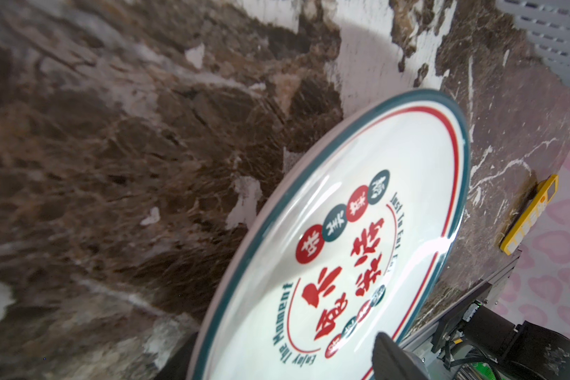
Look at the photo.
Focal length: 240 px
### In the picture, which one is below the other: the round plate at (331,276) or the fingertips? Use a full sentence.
The fingertips appear below the round plate at (331,276) in the picture.

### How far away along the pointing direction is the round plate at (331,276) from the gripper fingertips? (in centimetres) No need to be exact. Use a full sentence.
In the gripper's forward direction, the gap from the tips to the round plate measures 4 centimeters.

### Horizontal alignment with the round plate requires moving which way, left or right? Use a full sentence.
With respect to the fingers, the round plate is located on the right.

